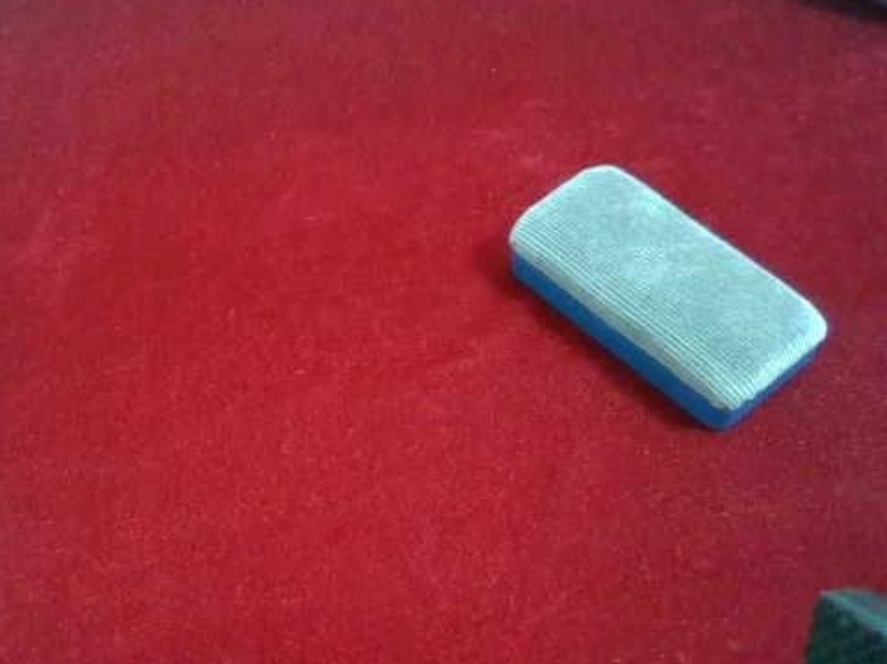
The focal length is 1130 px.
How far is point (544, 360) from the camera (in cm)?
43.2
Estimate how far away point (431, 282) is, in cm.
45.8
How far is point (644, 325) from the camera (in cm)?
40.4
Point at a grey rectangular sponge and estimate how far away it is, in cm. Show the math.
Pixel: (665, 295)
Edge pixels: (542, 199), (781, 382)
Apparent size = √((781 − 542)² + (382 − 199)²) = 301 px
Actual size ≈ 11.3 cm
Depth = focal length × actual size / apparent size = 1130 × 11.3 / 301 = 42.4 cm
